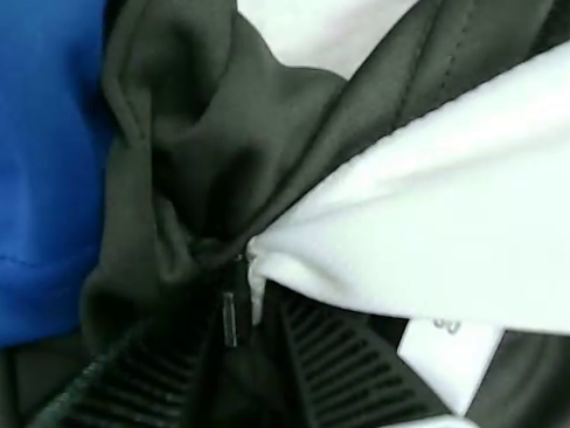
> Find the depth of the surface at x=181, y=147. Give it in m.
0.114 m
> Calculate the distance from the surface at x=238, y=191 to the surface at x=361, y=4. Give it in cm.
5.6 cm
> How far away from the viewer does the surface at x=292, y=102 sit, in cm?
11.8 cm
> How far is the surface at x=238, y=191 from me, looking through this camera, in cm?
11.7 cm
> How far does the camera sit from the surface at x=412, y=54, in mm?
114 mm
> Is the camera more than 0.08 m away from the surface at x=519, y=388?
Yes
